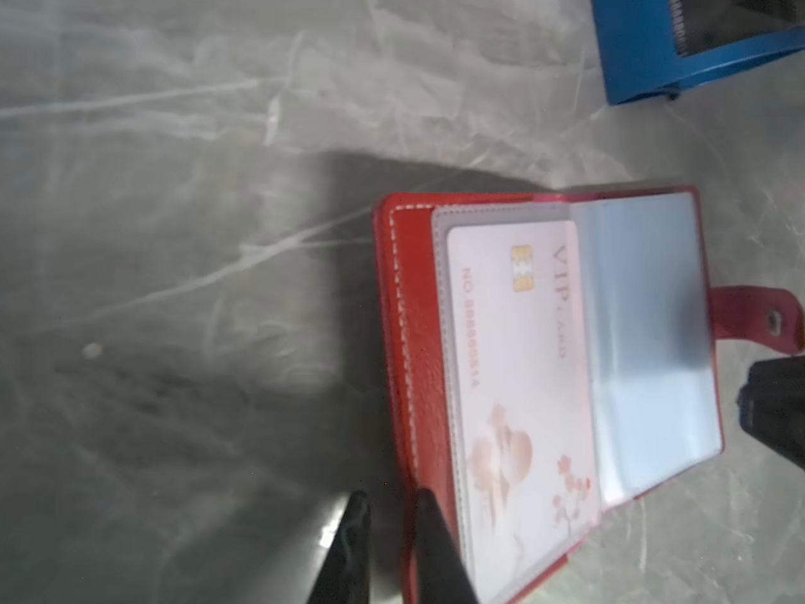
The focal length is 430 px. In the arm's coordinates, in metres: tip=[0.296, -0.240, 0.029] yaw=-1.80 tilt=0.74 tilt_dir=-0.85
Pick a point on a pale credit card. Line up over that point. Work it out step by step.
Pale credit card: pixel (518, 403)
Spot straight below the gripper: (372, 483)
Error right in the image ≈ 0.036 m
Error up in the image ≈ 0.018 m
Image right, in the arm's axes = (cos(yaw), sin(yaw)) = (cos(-1.80), sin(-1.80)) = (-0.227, -0.974)
Image up, in the arm's axes = (-sin(yaw), cos(yaw)) = (0.974, -0.227)
Move = error right × image right + error up × image up = 0.036 × (-0.227, -0.974) + 0.018 × (0.974, -0.227) = (0.009, -0.039) m
Target = tip + move = (0.296, -0.240) + (0.009, -0.039) = (0.305, -0.279) m
Distance to move = √(0.009² + (-0.039)²) = 0.040 m
Lined up already (within 0.02 m)? 0.040 ≥ 0.02, so no
